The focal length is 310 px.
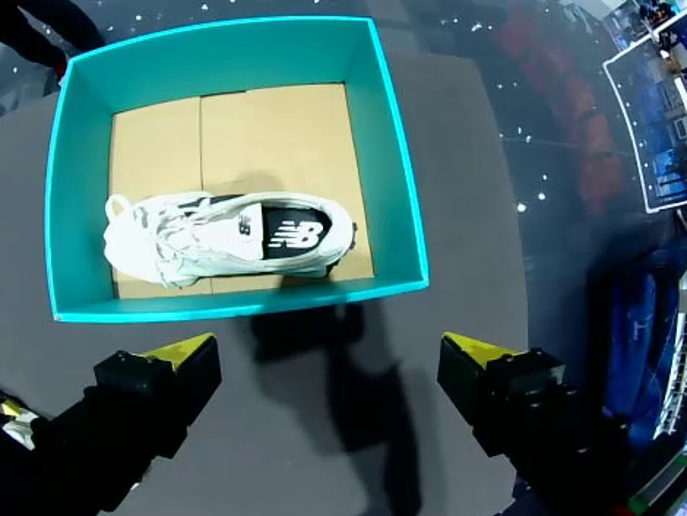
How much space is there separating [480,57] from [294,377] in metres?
0.752

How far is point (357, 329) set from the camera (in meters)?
0.404

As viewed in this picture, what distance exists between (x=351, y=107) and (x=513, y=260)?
35.9cm

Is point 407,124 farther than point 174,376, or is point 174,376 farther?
point 407,124

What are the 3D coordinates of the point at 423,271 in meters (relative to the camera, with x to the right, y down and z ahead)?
(0.073, 0.013, 0.277)

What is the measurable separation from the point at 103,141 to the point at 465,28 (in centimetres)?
79.7

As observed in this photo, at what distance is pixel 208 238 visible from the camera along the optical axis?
0.279 metres

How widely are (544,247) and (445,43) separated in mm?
525

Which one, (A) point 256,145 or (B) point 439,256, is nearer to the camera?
(A) point 256,145

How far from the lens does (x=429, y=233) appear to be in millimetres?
434

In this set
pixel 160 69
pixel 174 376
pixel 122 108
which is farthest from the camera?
pixel 122 108

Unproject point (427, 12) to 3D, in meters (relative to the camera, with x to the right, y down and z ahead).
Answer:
(0.210, -0.575, 0.547)

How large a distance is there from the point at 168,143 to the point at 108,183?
0.106m

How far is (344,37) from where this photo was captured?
30.1 centimetres

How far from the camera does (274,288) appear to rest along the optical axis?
14.28 inches

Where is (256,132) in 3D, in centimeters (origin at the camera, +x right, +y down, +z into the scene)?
(-11.6, -16.7, 37.9)

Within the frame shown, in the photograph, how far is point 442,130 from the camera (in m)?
0.450

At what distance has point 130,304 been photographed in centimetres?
27.3

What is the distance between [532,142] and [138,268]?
30.93 inches

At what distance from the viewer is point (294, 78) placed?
372 millimetres

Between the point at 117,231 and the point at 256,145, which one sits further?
the point at 256,145

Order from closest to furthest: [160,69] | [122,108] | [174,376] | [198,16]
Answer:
[174,376] < [160,69] < [122,108] < [198,16]

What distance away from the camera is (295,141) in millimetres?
391
